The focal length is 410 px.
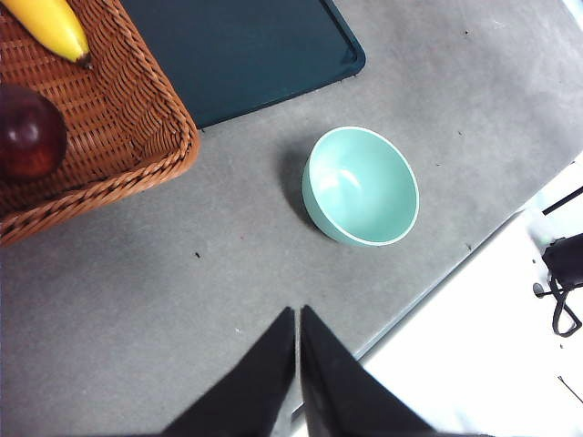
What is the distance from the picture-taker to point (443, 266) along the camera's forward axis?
1.536 feet

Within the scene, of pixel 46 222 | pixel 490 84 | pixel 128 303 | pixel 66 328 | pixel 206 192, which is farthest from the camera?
pixel 490 84

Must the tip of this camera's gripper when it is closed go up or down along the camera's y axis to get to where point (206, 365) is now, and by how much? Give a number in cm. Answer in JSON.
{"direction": "down", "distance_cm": 8.7}

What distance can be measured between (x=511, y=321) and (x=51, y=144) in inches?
19.29

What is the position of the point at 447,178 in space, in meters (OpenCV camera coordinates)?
(0.187, -0.050, 0.519)

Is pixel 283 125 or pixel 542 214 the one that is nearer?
pixel 283 125

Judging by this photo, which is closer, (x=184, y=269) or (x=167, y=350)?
(x=167, y=350)

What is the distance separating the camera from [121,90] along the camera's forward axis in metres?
0.342

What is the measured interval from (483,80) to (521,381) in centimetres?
42.1

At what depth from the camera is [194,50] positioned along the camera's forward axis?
0.418 meters

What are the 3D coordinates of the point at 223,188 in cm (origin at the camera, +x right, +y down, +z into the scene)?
(-7.0, -2.8, 38.6)

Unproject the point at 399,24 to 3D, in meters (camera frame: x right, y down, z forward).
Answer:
(0.141, -0.273, 0.581)

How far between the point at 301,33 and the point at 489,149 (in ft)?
0.984

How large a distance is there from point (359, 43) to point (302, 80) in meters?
0.122

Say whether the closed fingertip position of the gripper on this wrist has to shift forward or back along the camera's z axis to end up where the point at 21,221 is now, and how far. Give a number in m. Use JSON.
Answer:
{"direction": "forward", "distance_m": 0.131}

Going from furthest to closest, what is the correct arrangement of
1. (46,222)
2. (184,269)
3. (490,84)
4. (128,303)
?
(490,84)
(184,269)
(128,303)
(46,222)

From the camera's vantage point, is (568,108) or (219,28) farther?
(568,108)

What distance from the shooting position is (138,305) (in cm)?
32.3

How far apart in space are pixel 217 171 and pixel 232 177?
16mm

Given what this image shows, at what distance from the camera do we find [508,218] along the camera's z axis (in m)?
0.546

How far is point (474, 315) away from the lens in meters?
0.462

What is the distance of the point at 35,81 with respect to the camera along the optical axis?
335 mm

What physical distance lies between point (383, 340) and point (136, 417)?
0.228 m

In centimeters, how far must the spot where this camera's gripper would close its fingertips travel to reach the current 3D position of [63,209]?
21.1

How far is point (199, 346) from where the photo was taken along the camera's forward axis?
0.333 metres

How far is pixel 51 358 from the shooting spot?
0.949ft

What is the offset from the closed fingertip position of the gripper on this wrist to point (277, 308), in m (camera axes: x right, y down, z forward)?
(-0.020, 0.050, 0.247)
